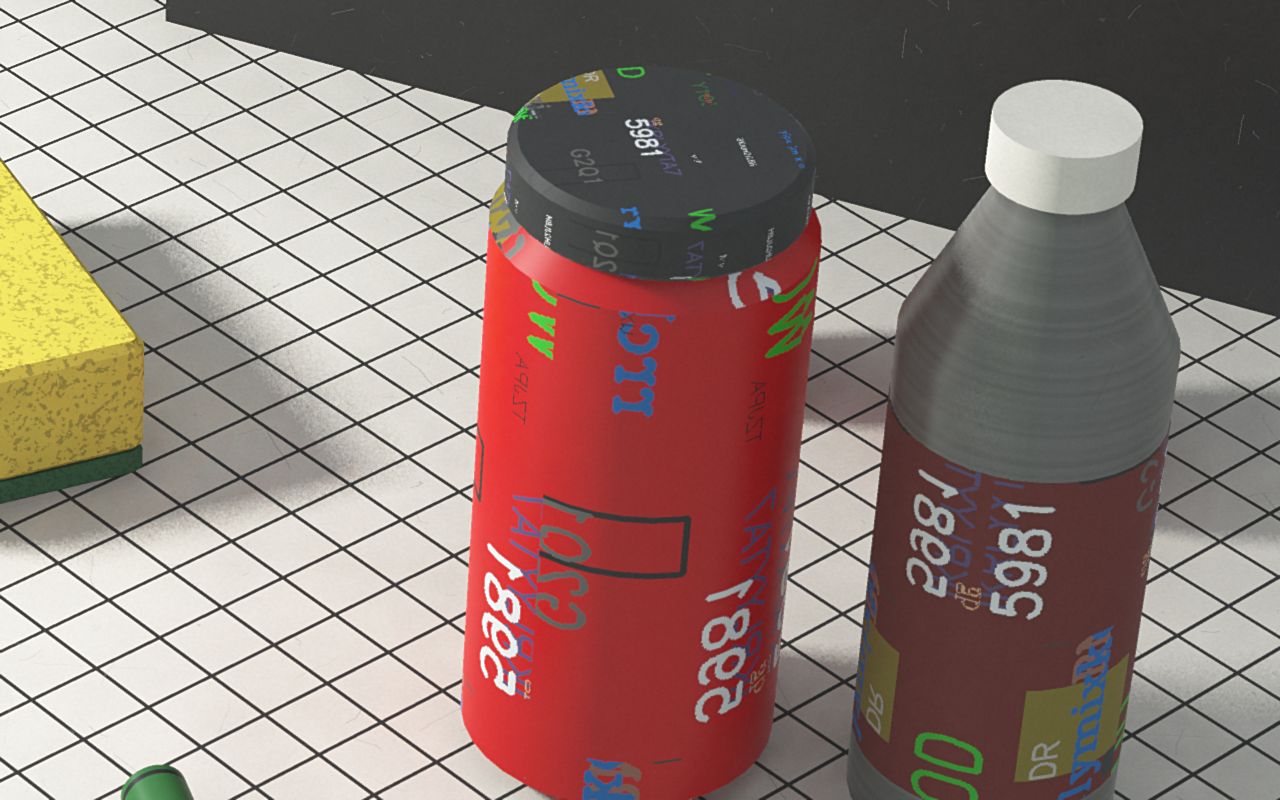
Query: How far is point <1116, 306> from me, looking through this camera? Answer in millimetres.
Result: 1009 millimeters
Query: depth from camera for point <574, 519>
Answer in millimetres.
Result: 1035 millimeters
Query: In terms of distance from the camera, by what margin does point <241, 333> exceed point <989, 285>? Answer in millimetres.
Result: 216 millimeters
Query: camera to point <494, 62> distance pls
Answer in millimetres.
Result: 1313 millimeters
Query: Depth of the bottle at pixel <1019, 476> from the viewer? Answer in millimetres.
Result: 1017 millimeters
